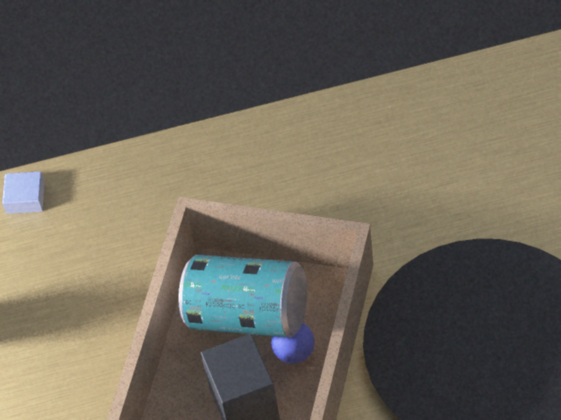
The camera is separated from the box near 240,381 by 1.72 metres.
The camera is separated from the block near 24,192 by 1.94 metres.
The camera is separated from point 498,303 by 1.83 metres.
The camera is separated from the can near 243,296 by 1.74 metres.
The camera is separated from the ball near 294,346 by 1.78 metres.
The camera is separated from point 178,410 by 1.79 metres.
